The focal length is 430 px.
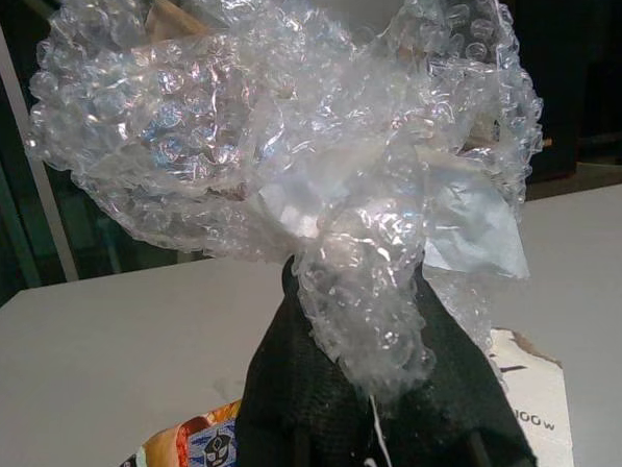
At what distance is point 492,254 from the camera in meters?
0.108

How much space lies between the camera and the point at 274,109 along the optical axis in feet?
0.309

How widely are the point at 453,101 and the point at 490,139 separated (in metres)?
0.014

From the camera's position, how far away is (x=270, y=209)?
3.25 inches

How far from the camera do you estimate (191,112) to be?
0.324 feet

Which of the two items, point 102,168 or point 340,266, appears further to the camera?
point 102,168

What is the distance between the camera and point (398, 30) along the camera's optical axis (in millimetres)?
108

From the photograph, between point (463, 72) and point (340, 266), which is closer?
point (340, 266)

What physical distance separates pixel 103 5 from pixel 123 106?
28 mm

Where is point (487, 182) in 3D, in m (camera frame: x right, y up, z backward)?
(0.044, 0.013, -0.105)

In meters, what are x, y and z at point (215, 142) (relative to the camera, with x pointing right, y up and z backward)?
(-0.022, 0.021, -0.096)

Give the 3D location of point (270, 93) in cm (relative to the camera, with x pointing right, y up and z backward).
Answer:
(-0.9, 3.2, -9.6)

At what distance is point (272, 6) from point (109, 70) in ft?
0.139

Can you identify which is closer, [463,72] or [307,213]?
[307,213]

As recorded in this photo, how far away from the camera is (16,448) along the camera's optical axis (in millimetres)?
309

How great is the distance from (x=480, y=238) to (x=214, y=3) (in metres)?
0.088

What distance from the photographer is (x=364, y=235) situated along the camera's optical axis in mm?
71

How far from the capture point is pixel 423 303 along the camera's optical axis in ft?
0.226

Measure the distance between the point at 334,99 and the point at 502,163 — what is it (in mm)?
47

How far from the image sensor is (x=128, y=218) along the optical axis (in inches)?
4.23

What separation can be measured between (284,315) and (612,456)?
0.900 feet
